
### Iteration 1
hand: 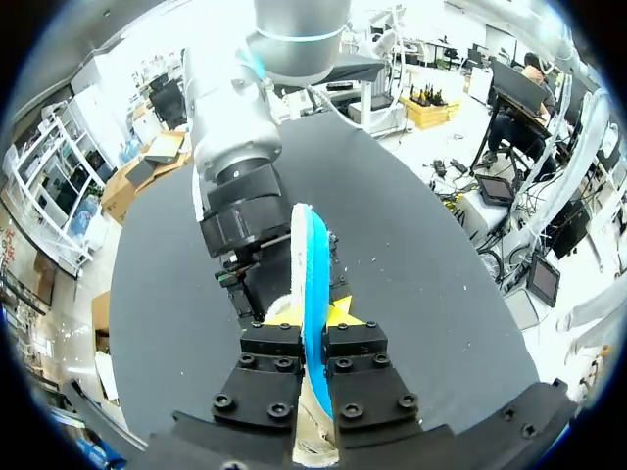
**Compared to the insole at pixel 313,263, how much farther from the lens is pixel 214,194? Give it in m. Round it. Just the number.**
0.08

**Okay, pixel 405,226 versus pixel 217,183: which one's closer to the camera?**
pixel 217,183

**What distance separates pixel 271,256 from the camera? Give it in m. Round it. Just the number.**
0.19


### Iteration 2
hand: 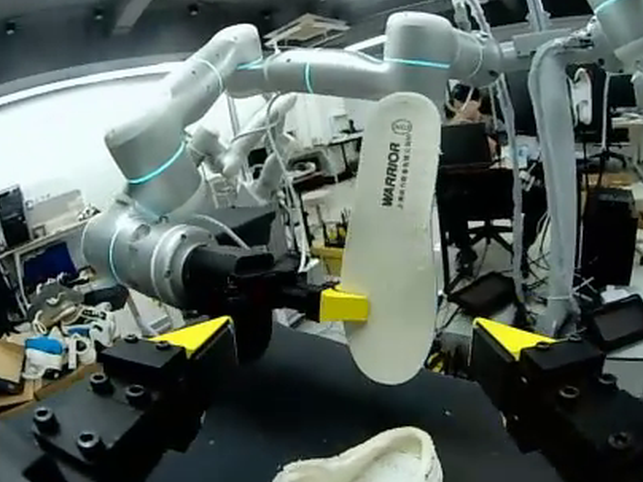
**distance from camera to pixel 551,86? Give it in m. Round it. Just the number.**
0.65

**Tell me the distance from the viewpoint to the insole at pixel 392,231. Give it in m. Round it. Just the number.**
0.26

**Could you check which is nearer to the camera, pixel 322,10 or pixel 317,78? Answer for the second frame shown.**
pixel 317,78

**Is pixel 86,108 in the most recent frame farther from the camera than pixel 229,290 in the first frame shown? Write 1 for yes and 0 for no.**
1

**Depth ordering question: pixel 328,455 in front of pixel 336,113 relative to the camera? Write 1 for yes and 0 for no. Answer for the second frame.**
1

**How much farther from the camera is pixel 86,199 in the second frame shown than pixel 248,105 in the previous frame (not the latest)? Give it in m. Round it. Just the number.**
3.42

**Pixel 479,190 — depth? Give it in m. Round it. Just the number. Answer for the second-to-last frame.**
0.82

